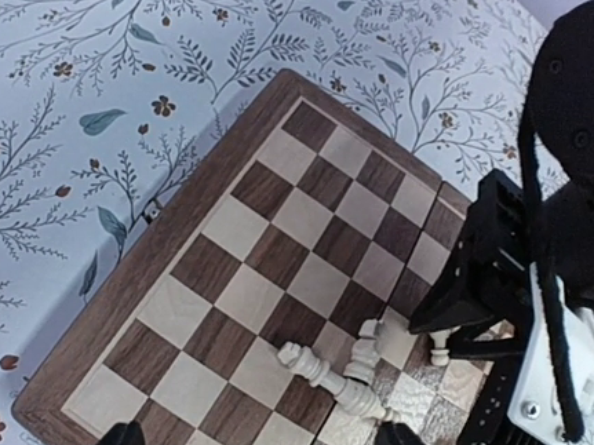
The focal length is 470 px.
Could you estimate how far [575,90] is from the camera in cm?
12.2

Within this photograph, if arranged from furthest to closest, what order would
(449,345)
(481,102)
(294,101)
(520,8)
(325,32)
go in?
(520,8), (481,102), (325,32), (294,101), (449,345)

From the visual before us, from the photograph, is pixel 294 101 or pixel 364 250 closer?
pixel 364 250

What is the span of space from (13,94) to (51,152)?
2.28 inches

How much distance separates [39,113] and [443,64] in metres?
0.359

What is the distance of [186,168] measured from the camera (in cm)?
30.1

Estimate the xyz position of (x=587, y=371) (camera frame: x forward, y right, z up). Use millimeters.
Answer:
(175, 129, -66)

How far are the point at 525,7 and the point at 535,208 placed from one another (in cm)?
52.8

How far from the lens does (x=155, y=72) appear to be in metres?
0.318

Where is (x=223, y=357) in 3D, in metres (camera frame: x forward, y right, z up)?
(0.242, -0.038, -0.072)

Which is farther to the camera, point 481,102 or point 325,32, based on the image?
point 481,102

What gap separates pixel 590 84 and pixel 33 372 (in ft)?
0.941

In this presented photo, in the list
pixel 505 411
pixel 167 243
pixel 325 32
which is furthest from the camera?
pixel 325 32

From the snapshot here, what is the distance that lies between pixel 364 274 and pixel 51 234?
19.3 cm

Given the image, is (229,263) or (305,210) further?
(305,210)

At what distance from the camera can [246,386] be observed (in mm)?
240

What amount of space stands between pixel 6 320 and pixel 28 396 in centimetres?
5.3

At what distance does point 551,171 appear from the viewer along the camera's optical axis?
1.401 feet

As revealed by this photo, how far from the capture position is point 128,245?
0.270 m

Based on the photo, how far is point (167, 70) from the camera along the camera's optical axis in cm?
32.2

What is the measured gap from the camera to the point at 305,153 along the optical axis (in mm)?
305

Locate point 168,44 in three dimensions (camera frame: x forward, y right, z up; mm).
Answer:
(332, -97, 136)

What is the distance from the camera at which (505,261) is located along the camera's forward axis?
19.0 centimetres
